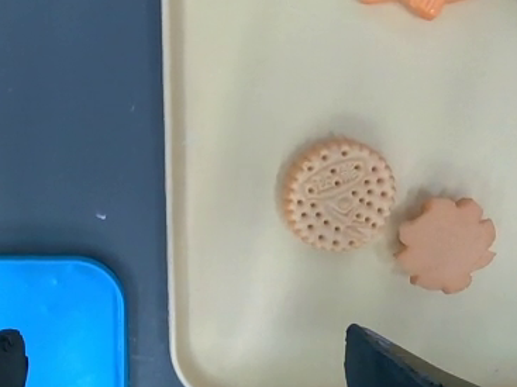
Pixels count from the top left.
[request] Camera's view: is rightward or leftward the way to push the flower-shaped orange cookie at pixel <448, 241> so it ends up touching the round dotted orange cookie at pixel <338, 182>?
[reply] Leftward.
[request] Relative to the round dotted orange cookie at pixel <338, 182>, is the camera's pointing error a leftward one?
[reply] Yes.
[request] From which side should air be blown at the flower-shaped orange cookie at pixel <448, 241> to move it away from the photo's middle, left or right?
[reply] Left.
